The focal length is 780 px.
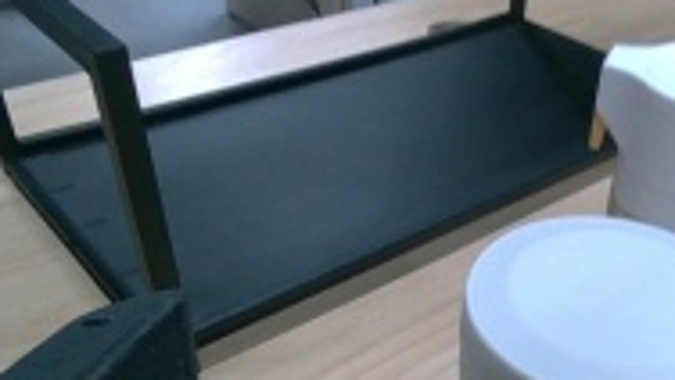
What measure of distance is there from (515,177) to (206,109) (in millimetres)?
203

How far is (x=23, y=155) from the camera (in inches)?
18.65

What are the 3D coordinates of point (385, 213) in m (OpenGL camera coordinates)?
(0.027, -0.013, -0.415)

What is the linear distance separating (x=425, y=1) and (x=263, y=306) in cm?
43.8

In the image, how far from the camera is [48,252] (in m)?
0.417

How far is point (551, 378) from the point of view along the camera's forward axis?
5.14 inches

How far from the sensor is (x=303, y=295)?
0.374 m

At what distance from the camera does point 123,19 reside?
2.475 meters

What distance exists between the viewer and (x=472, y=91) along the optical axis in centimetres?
53.8

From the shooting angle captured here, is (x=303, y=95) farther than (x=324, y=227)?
Yes

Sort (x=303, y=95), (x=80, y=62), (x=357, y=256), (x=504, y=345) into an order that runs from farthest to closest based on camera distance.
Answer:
(x=303, y=95)
(x=357, y=256)
(x=80, y=62)
(x=504, y=345)

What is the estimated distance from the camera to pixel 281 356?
0.346m

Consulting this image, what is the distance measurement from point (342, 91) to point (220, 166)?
0.117 meters

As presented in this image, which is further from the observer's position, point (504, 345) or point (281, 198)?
point (281, 198)

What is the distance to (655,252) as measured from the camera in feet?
0.523

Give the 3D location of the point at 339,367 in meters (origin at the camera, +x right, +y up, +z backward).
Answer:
(0.001, -0.077, -0.338)

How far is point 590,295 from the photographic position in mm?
148

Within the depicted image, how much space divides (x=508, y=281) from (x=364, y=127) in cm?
34.9

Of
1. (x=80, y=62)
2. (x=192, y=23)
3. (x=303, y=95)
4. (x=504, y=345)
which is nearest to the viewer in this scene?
(x=504, y=345)

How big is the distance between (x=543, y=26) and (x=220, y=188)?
0.356 metres

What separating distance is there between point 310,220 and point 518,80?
0.219 m

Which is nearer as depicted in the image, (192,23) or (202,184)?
(202,184)

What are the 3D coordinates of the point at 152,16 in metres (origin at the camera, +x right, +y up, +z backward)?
(-0.529, 0.508, -2.504)
